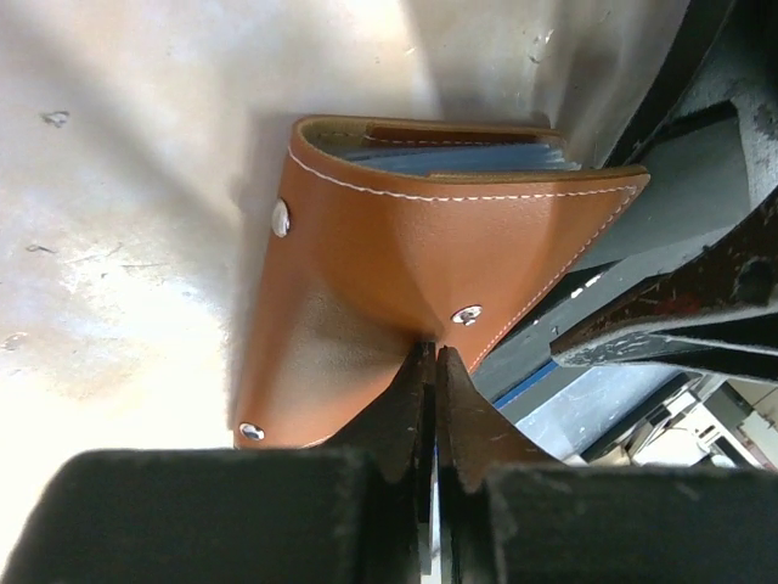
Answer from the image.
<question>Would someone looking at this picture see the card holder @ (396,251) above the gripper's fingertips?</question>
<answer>yes</answer>
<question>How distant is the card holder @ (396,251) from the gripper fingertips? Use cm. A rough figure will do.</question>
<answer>6</answer>
